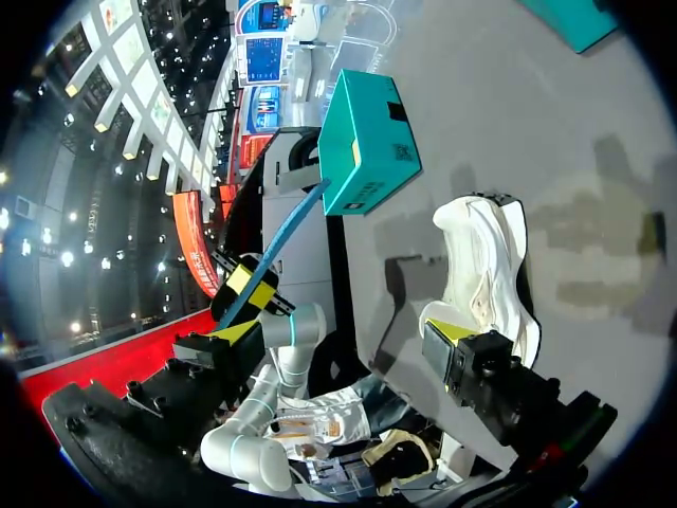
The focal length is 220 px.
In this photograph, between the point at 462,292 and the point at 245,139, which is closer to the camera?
the point at 462,292

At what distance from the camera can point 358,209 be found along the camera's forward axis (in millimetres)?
699

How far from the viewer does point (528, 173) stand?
20.6 cm

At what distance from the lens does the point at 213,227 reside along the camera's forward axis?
19.533ft

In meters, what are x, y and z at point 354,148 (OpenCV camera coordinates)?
(0.042, -0.356, 0.792)

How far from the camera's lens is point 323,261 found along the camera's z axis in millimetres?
2704

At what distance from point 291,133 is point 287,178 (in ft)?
7.990

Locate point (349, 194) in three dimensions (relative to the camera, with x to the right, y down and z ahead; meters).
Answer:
(0.015, -0.124, 0.557)

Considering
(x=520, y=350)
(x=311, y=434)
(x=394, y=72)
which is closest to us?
(x=520, y=350)

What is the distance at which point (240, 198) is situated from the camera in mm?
2506

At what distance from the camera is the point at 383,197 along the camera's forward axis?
605 millimetres

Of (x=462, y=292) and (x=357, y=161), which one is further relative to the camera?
(x=357, y=161)

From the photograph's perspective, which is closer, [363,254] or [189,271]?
[363,254]

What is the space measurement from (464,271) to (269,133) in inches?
289.54

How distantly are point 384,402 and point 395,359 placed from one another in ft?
2.441

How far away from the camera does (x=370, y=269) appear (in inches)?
30.22

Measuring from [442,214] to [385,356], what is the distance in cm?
60.0

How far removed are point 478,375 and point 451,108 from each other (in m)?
0.417

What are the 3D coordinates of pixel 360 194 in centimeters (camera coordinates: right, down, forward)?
(4.2, -12.6, 56.5)

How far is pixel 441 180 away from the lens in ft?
1.268

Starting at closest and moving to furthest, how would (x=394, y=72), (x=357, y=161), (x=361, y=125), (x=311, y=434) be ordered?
(x=361, y=125) → (x=394, y=72) → (x=357, y=161) → (x=311, y=434)

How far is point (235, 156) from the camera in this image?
6318 mm

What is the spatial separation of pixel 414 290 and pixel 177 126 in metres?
7.892
